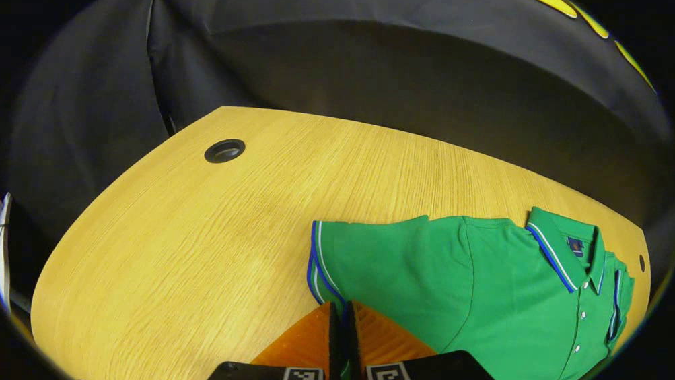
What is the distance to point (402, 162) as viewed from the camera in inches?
11.84

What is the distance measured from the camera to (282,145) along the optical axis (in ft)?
1.054

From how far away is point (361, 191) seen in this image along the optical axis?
0.848 ft

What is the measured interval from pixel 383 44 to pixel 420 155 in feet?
0.662

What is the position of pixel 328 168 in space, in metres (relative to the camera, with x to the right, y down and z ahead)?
(-0.013, -0.032, 0.285)

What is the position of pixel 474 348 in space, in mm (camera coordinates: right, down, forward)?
(124, 160, 112)

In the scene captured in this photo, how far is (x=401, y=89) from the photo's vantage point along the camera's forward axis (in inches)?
11.22

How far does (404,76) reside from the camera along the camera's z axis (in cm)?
26.5

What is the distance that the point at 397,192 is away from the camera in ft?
0.850

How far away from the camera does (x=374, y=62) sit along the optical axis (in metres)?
0.263

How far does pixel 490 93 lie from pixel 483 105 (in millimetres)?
26

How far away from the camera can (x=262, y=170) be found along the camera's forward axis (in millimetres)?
281

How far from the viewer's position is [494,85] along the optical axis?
0.211 metres

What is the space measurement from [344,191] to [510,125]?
0.289 m

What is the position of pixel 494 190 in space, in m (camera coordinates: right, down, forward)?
(0.242, -0.004, 0.271)

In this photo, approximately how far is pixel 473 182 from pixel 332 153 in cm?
21.8
